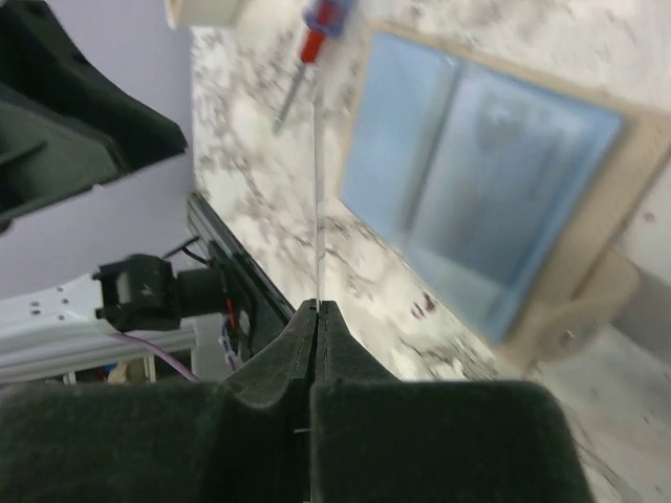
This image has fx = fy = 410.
Pixel [344, 253] is at a depth of 28.0 cm.
Pixel [261, 320] is at a depth of 46.1 cm.
Pixel [482, 26] is at a depth of 16.3 cm.
Pixel [48, 413] is at a depth of 3.2 cm.
Pixel [505, 237] is at a depth of 15.5 cm.
Pixel [445, 58] is at a depth of 17.7 cm.
Relative to the camera, pixel [259, 376] sits at a depth of 8.0 cm.
